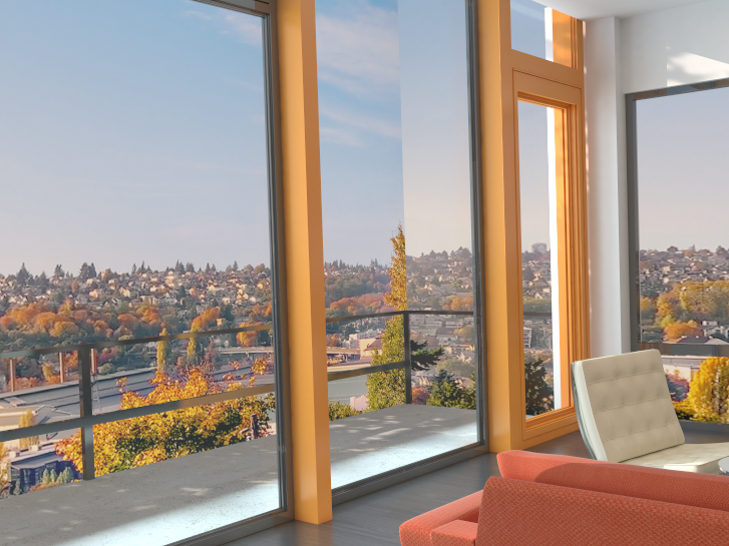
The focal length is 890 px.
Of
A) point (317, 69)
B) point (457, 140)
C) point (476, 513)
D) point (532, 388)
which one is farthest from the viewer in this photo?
point (532, 388)

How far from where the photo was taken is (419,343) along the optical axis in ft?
18.3

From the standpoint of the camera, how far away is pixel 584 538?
2042 mm

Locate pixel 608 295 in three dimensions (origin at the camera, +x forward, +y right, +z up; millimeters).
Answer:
(6973, 1890, -173)

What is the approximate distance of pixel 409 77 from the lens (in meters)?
5.55

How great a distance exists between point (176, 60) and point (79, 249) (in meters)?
1.04

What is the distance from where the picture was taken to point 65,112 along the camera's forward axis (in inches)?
144

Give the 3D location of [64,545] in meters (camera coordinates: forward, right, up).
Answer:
(3.62, -1.24, -1.13)

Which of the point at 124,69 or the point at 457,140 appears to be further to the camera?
the point at 457,140

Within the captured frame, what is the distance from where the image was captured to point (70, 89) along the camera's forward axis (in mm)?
3688

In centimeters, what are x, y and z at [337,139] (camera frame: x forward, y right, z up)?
(500, -15, 75)

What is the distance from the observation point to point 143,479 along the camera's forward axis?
3.93 metres

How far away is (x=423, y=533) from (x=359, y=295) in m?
2.85

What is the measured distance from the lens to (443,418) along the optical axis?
5780 mm

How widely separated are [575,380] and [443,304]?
1586 millimetres

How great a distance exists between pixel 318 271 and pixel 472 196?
187 cm

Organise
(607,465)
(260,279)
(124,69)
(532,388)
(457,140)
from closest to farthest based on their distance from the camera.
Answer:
(607,465) < (124,69) < (260,279) < (457,140) < (532,388)

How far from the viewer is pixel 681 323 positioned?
22.4 feet

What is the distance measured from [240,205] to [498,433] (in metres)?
2.70

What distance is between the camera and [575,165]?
6.93 meters

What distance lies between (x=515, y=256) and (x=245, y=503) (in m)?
2.70

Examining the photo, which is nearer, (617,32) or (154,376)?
(154,376)

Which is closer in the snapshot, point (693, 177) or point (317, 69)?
point (317, 69)
